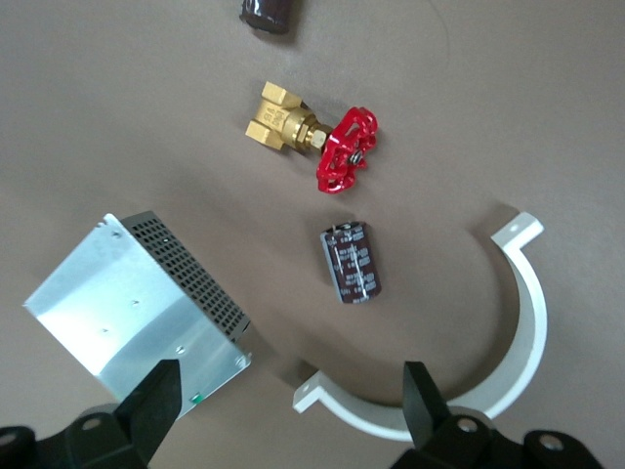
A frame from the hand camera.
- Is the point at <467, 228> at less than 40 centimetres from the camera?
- yes
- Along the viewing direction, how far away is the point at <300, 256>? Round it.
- roughly 26 centimetres
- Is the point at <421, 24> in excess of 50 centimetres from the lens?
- no
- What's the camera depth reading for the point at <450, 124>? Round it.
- roughly 23 centimetres
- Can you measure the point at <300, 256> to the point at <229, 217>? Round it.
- roughly 6 centimetres
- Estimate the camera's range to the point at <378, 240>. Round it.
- roughly 25 centimetres
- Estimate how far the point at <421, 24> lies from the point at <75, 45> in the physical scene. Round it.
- roughly 22 centimetres
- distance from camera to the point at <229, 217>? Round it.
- roughly 26 centimetres
